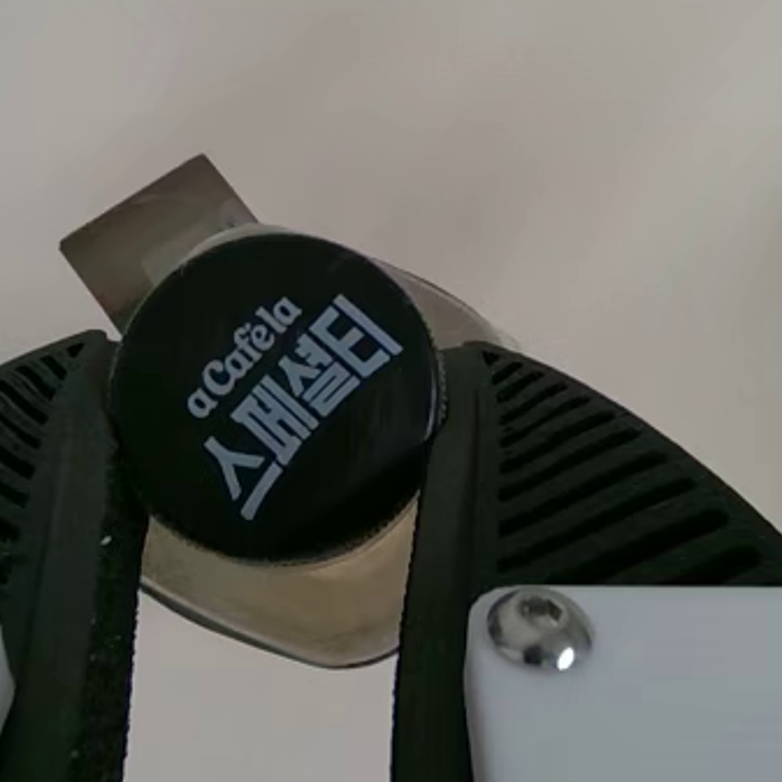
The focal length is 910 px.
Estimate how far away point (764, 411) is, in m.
0.30
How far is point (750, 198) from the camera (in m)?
0.33
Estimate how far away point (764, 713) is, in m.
0.06
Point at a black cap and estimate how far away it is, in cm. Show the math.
Position in the image: (277, 402)
Endpoints: (112, 395), (442, 395)
Size in pixels = 442 - 112 = 330 px
Physical size ≈ 3.8 cm
Depth = focal length * physical size / size in pixels = 910 * 3.8 / 330 = 10.5 cm
